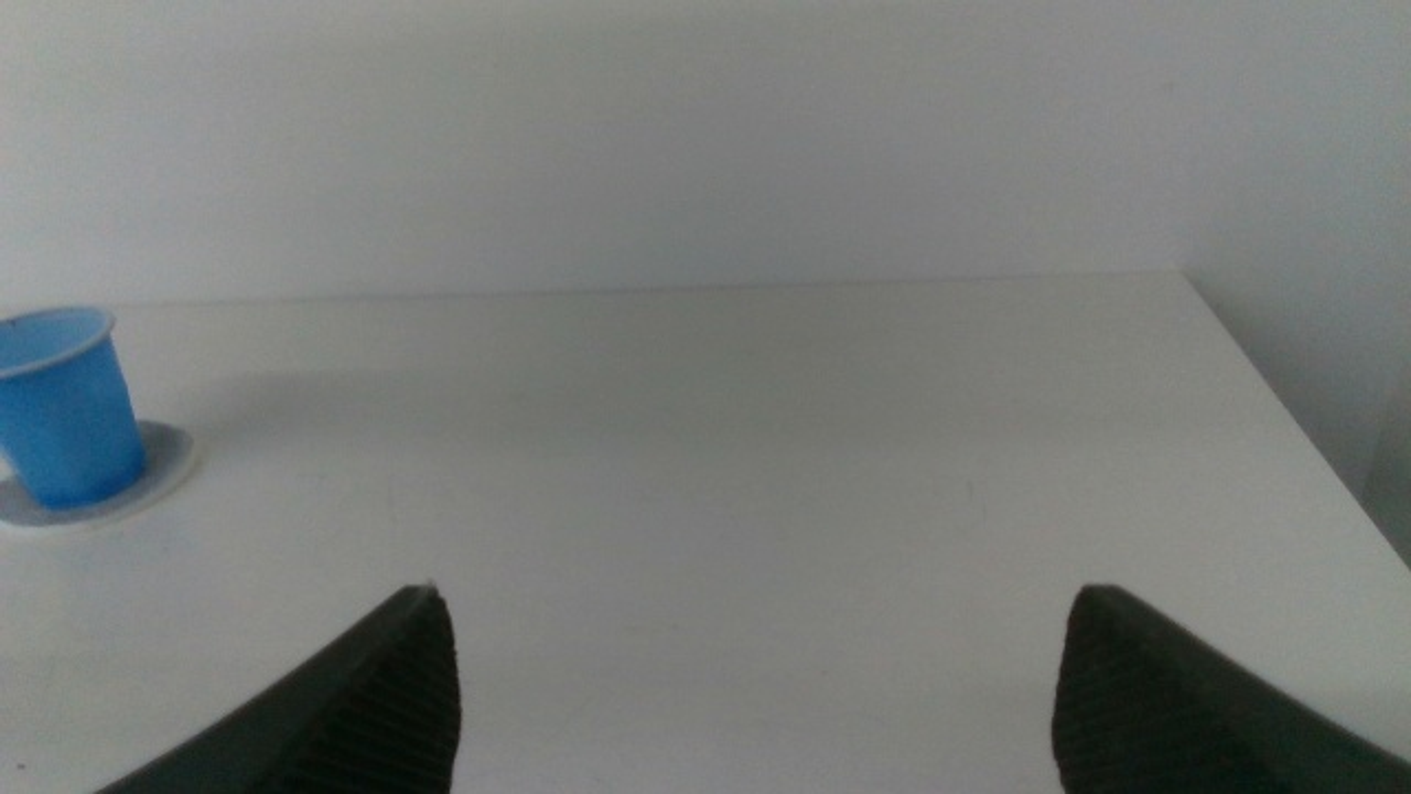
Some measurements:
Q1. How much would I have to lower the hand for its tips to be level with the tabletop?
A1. 16.3 cm

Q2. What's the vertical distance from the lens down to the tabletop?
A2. 24.8 cm

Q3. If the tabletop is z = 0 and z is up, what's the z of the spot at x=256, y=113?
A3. 12.8 cm

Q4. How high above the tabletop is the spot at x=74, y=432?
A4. 4.3 cm

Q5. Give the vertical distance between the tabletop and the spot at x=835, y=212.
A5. 4.8 cm

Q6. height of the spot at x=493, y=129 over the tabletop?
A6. 11.0 cm

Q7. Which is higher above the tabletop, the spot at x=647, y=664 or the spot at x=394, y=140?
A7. the spot at x=394, y=140

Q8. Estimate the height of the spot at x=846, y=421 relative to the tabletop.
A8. 0.0 cm

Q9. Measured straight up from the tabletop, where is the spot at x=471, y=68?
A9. 14.6 cm

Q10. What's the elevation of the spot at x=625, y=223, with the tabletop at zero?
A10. 4.7 cm

